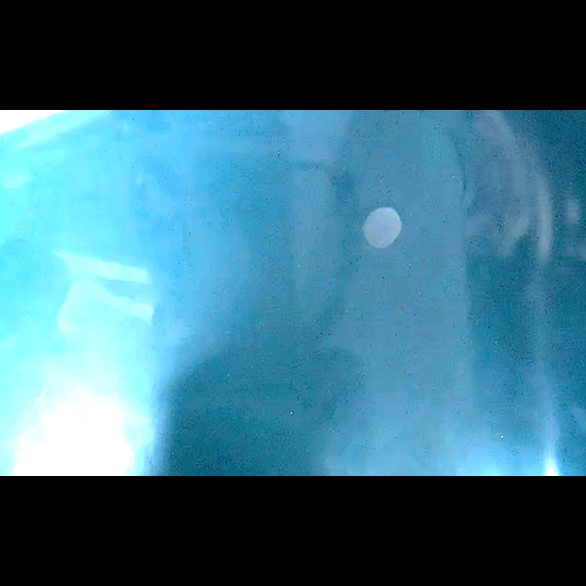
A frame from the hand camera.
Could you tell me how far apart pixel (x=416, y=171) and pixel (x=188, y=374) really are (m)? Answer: about 0.048 m
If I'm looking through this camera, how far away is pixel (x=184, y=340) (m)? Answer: about 0.087 m
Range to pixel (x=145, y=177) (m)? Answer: about 0.078 m
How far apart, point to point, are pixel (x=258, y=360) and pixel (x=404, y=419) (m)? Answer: about 0.030 m
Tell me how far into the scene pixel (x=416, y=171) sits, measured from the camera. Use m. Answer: about 0.086 m
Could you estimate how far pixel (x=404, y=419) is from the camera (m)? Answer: about 0.097 m
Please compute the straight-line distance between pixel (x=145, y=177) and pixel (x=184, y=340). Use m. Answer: about 0.026 m
